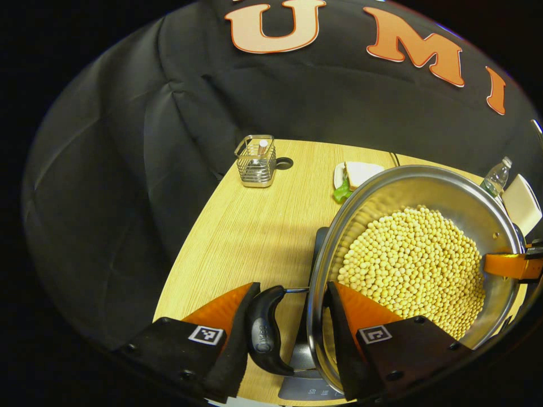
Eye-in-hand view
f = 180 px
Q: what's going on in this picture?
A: a gripper is reaching toward the black handle of a metal pot full of pale yellow beans on a wooden table, with a dark cloth backdrop and big orange letters behind it.
Q: How far is the black handle at (264, 333) away from the steel pot at (423, 183)? Roughly is fine. Tell me briefly.
A: ~22 cm
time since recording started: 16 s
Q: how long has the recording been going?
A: 16 seconds
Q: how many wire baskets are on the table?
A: there's one wire basket.
Q: Depth estimate for the black handle at (264, 333), please. Roughly is fine. Tell me briefly.
A: Roughly 8 cm from the viewpoint.
